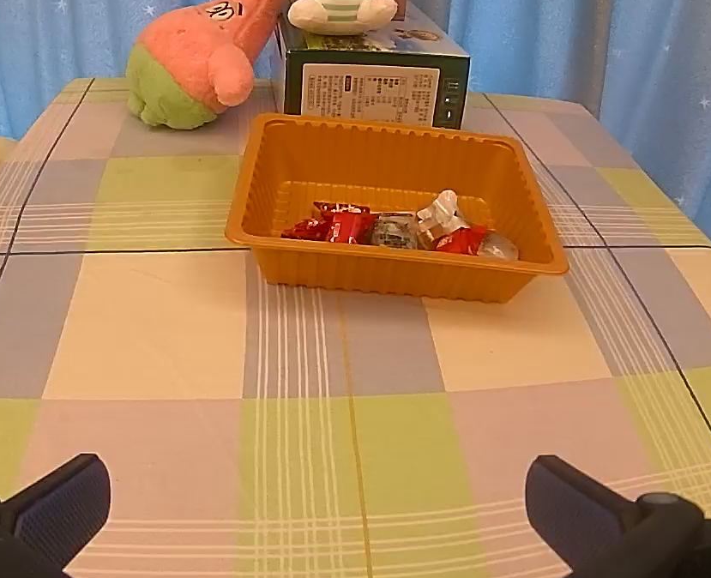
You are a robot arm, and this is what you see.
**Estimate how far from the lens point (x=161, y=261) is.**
I'd say 54.3 cm.

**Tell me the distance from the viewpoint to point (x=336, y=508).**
Maybe 37.7 cm.

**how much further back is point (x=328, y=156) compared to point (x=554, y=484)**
Around 51.6 cm, I think.

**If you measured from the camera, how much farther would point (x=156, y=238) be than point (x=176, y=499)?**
About 19.6 cm.

